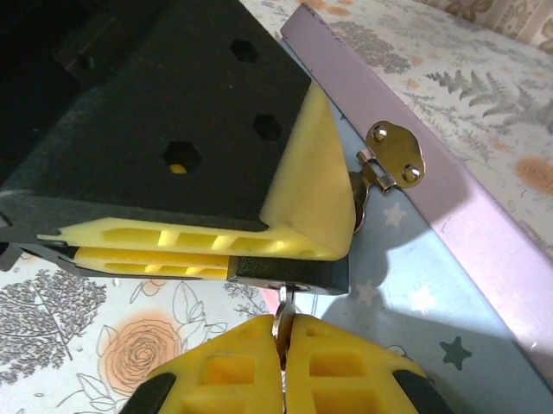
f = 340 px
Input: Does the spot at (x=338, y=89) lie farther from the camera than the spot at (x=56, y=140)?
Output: Yes.
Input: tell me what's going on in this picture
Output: yellow gripper fingers hold a small shiny metal piece close to a pastel case with a metal clasp, with a black and yellow device above, all on a floral-patterned surface.
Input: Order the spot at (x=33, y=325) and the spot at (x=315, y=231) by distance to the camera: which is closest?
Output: spot at (x=315, y=231)
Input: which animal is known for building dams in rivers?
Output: the beaver
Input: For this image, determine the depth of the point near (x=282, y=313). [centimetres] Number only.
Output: 8.3
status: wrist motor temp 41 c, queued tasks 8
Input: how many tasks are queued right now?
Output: 8 tasks
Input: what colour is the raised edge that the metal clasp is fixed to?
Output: light purple
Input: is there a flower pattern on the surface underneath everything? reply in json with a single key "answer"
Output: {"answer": "yes"}
